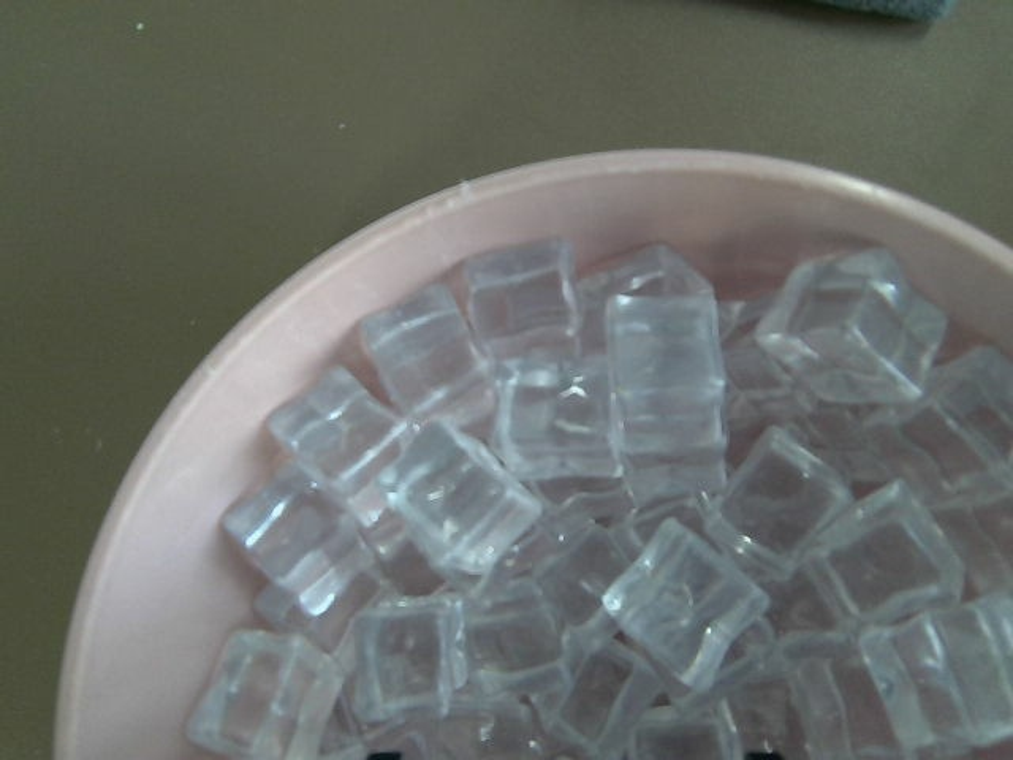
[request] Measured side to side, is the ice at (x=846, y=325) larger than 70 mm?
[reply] no
